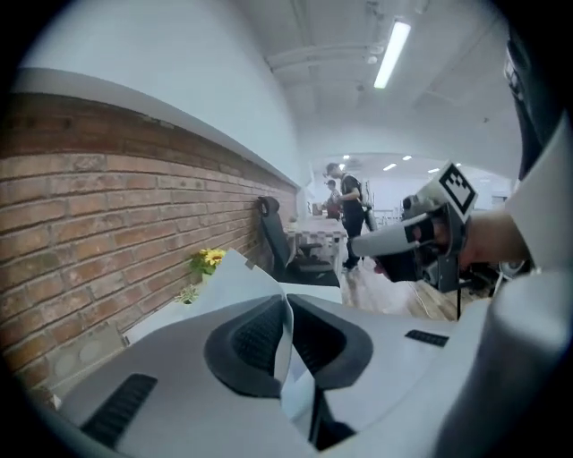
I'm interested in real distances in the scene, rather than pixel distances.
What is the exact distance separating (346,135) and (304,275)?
2720mm

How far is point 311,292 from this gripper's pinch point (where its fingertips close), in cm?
40.8

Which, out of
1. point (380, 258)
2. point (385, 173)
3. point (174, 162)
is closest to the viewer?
point (380, 258)

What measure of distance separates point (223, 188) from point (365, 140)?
9.273 ft

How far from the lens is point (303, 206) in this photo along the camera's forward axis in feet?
9.138

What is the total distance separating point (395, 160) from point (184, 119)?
5739 mm

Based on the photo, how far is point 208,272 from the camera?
45.0 cm

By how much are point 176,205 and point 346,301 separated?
167.7cm

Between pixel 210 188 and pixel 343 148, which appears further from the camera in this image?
pixel 343 148

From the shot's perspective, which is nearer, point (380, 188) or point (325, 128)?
point (325, 128)

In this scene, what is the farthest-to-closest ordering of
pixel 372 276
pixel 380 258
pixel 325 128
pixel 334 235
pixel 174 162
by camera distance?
1. pixel 325 128
2. pixel 372 276
3. pixel 334 235
4. pixel 174 162
5. pixel 380 258

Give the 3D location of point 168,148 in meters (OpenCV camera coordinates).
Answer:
(-0.441, -0.311, 0.377)

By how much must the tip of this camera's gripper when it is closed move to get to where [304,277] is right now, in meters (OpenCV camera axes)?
(0.162, 0.335, 0.930)

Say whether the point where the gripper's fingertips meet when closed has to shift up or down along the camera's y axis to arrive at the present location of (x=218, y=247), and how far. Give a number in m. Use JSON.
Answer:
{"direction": "down", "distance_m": 0.043}

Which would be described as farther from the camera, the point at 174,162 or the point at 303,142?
the point at 303,142

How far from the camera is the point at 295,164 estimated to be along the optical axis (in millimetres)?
2051

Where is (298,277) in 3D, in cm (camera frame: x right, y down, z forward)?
(12.1, 39.4, 105.7)

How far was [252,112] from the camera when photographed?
0.735 metres

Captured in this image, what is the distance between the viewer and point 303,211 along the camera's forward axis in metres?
2.809

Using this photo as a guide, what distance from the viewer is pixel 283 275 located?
104.8 cm

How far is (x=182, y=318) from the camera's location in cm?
32.4

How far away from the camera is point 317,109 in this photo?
2.220 m

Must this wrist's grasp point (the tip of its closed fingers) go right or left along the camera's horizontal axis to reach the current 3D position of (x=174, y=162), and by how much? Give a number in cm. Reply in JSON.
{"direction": "left", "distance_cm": 43.9}

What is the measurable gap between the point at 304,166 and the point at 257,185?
72.48 inches

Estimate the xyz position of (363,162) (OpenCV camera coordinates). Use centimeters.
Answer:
(274.7, -233.4, 399.9)

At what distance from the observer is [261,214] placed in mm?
1054

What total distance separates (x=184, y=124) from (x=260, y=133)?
2.050 ft
